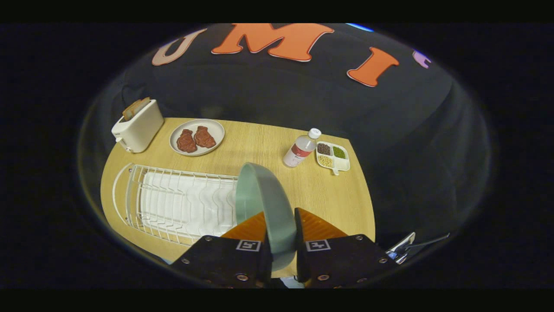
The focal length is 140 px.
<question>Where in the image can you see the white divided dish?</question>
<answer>column 332, row 157</answer>
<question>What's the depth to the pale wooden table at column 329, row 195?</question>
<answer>I'd say 18.3 inches.</answer>
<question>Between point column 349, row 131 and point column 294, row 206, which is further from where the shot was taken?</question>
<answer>Point column 349, row 131.</answer>
